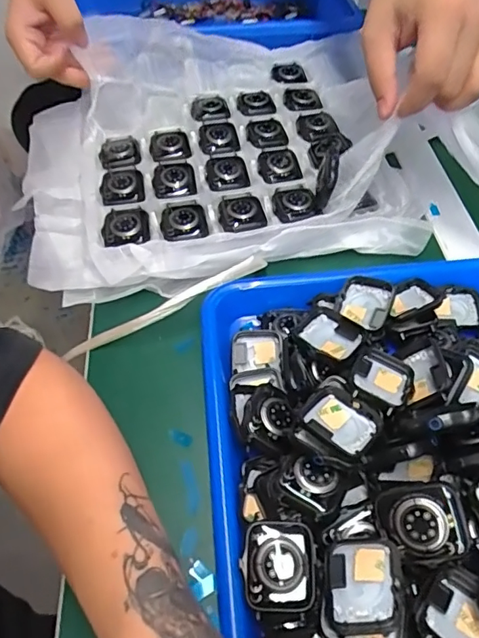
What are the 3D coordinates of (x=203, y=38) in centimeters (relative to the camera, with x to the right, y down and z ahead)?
(-4.1, -32.5, 58.4)

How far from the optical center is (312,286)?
0.39 m

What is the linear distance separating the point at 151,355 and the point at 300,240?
154 millimetres

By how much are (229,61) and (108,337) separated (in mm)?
362

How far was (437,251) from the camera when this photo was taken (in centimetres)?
42.8

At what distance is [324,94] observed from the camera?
52.2 centimetres

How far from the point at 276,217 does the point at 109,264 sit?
14.4cm

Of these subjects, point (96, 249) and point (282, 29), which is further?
point (282, 29)

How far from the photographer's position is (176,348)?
39.3 cm

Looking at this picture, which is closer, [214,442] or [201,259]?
[214,442]

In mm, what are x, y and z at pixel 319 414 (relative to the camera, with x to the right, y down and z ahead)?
(48, 58, 302)

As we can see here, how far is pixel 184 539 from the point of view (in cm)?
30.4

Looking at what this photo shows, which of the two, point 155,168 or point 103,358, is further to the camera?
point 155,168

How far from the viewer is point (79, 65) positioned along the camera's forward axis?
0.52m

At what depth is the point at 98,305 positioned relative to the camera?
1.351 feet

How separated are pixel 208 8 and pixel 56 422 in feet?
2.18

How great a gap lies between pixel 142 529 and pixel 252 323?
19.2cm

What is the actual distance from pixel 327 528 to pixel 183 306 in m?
0.19

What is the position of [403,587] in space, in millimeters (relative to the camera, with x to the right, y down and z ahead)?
(82, 135, 251)

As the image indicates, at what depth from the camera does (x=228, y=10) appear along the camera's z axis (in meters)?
0.72

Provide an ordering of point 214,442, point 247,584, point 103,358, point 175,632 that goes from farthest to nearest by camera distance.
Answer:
point 103,358 > point 214,442 > point 247,584 > point 175,632

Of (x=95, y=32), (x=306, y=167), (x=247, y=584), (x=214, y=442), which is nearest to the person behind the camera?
(x=247, y=584)

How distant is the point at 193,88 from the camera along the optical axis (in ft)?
1.99
